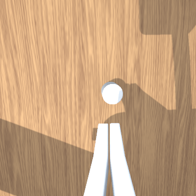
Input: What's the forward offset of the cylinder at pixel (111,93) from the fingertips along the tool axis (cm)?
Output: about 7.4 cm
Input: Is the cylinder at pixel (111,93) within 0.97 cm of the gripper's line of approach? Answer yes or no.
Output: no
